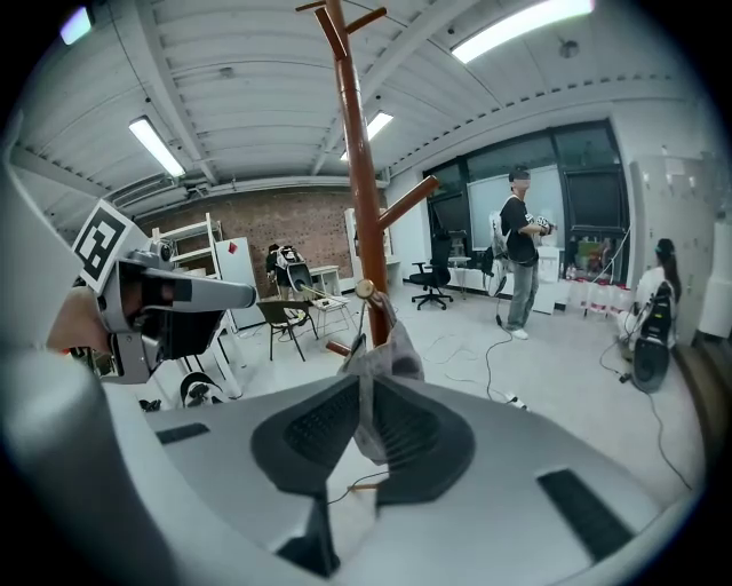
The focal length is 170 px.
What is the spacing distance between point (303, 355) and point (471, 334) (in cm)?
173.3

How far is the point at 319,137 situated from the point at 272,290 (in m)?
2.670

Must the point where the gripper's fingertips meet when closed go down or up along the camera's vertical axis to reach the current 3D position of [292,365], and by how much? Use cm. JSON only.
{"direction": "down", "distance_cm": 65.2}

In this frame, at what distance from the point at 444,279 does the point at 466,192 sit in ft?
5.678

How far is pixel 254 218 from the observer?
266.6 centimetres

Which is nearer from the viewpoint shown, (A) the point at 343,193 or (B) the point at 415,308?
(B) the point at 415,308

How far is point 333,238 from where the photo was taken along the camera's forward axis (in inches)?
136.45

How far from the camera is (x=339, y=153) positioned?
250.1 centimetres

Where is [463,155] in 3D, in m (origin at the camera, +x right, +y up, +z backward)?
(1.721, 2.404, -2.339)

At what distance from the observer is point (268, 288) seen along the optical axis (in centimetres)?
293.9

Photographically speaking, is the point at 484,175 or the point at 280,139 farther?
the point at 484,175

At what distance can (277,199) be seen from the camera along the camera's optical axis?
2.808 meters

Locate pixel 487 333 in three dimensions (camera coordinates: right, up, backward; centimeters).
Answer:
(124.9, -44.0, -153.6)

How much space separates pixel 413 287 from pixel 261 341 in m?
2.868

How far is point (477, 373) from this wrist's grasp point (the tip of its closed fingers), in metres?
1.418

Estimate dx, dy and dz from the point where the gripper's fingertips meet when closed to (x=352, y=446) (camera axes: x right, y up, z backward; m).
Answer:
(-0.068, -0.813, -0.655)

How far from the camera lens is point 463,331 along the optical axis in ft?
5.498

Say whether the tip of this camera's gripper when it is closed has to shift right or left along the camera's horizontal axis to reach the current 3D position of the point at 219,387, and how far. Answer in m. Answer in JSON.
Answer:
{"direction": "left", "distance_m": 0.927}

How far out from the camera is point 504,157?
1.826m

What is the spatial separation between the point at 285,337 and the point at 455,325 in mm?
2080

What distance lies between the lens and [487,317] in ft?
6.035

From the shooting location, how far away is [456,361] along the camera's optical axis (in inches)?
50.16

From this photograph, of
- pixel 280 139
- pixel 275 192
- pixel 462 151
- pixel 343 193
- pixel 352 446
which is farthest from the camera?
pixel 343 193

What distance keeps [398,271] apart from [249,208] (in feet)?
10.524

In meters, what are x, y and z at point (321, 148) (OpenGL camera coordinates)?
(-0.693, 2.225, -2.191)

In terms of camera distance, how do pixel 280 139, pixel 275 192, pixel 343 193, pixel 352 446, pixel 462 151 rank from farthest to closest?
pixel 343 193 → pixel 275 192 → pixel 462 151 → pixel 280 139 → pixel 352 446

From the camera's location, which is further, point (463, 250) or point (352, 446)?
point (463, 250)
